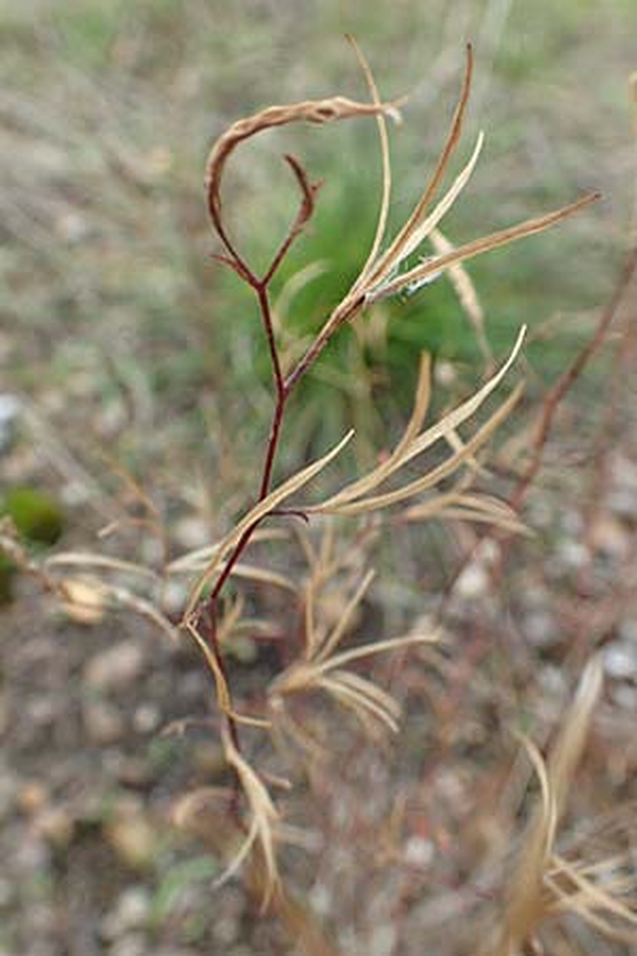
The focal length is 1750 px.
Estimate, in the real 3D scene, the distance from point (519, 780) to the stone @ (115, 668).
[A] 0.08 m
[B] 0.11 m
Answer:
[A]
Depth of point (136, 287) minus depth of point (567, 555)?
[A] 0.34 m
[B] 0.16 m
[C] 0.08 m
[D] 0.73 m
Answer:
[C]
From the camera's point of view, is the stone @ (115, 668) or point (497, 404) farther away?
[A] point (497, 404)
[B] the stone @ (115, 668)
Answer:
[A]
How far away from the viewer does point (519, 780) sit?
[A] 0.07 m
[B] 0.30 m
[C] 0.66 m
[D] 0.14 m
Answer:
[B]
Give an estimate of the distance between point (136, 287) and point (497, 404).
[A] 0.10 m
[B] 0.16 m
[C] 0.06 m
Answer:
[A]
